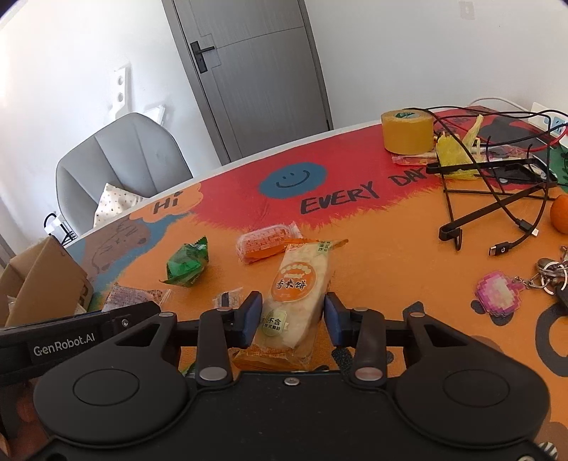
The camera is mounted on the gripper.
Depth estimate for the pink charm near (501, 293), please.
approx. 158 mm
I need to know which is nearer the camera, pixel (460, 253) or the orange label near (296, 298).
the orange label near (296, 298)
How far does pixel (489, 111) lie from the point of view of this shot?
approx. 428 mm
